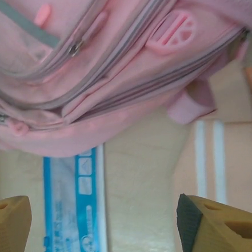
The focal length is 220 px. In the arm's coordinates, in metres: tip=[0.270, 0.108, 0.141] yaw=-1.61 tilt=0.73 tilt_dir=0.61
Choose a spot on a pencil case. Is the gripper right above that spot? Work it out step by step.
Pencil case: at (231, 155)
Going straight down, the gripper lands at: (174, 176)
Gap right in the picture ~ 0.047 m
Gap up in the picture ~ 0.020 m
Picture right, in the arm's axes = (cos(yaw), sin(yaw)) = (cos(-1.61), sin(-1.61)) = (-0.039, -0.999)
Picture up, in the arm's axes = (-sin(yaw), cos(yaw)) = (0.999, -0.039)
Move = gap right * picture right + gap up * picture up = 0.047 * (-0.039, -0.999) + 0.020 * (0.999, -0.039) = (0.018, -0.048) m
Target = tip + move = (0.270, 0.108) + (0.018, -0.048) = (0.288, 0.060) m
Length of the move = sqrt(0.018**2 + (-0.048)**2) = 0.051 m
Lined up (within 0.02 m)? 0.051 >= 0.02, so no
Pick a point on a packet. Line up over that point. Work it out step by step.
Packet: at (73, 206)
Going straight down, the gripper lands at: (174, 176)
Gap right in the picture ~ -0.110 m
Gap up in the picture ~ -0.037 m
Picture right, in the arm's axes = (cos(yaw), sin(yaw)) = (cos(-1.61), sin(-1.61)) = (-0.039, -0.999)
Picture up, in the arm's axes = (-sin(yaw), cos(yaw)) = (0.999, -0.039)
Move = gap right * picture right + gap up * picture up = -0.110 * (-0.039, -0.999) + (-0.037) * (0.999, -0.039) = (-0.033, 0.111) m
Target = tip + move = (0.270, 0.108) + (-0.033, 0.111) = (0.237, 0.219) m
Length of the move = sqrt((-0.033)**2 + 0.111**2) = 0.116 m
Lined up to begin with (within 0.02 m)? 0.116 >= 0.02, so no
